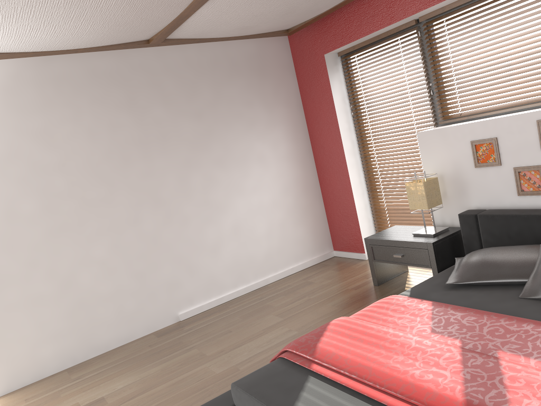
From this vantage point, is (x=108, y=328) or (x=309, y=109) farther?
(x=309, y=109)

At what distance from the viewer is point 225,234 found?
178 inches

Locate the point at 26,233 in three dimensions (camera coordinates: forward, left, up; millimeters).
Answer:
(3603, 1879, -234)

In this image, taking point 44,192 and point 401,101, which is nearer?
point 44,192

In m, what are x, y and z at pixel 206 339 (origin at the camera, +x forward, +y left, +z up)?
(3.69, 0.50, -1.07)

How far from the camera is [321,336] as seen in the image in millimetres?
2405

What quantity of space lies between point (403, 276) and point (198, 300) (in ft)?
6.14

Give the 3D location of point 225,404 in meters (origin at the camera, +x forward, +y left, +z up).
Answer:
(2.30, 0.22, -0.99)

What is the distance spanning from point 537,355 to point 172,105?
11.3 ft

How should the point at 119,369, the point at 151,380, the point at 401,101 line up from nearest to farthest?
the point at 151,380 → the point at 119,369 → the point at 401,101

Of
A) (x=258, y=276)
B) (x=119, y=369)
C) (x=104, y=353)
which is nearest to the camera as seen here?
(x=119, y=369)

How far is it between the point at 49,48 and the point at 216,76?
1.61 m

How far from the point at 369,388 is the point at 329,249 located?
335cm

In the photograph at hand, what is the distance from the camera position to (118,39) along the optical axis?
11.2ft

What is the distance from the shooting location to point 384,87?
14.1 ft

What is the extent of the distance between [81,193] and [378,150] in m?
2.73

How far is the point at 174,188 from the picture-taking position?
4253mm

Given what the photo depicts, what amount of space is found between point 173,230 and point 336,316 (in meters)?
1.66

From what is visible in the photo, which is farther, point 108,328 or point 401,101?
point 401,101

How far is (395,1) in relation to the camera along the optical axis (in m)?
3.76

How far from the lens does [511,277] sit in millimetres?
2584

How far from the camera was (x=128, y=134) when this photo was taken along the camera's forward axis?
13.2ft

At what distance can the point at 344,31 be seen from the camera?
14.1ft
